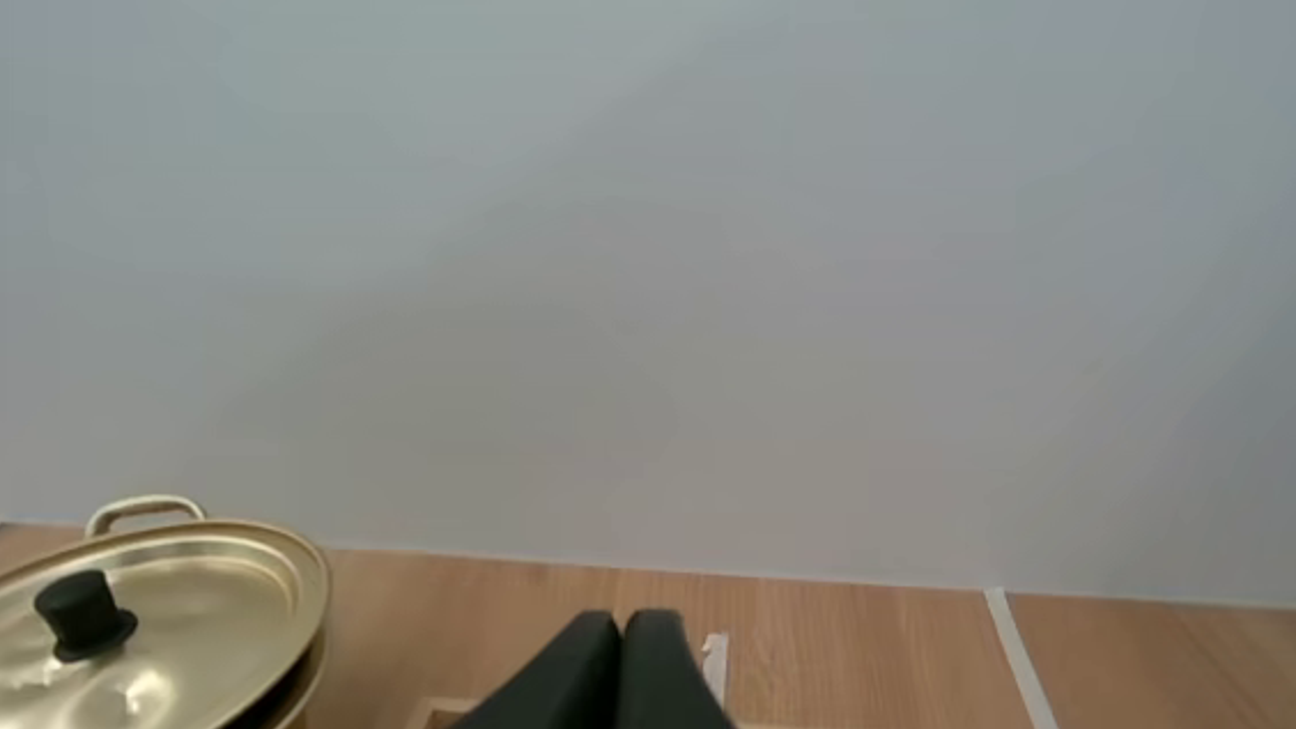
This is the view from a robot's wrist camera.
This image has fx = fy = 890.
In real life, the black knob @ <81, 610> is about 31 mm long.
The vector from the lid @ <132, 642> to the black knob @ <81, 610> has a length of 24 mm.
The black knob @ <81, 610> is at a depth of 323 mm.
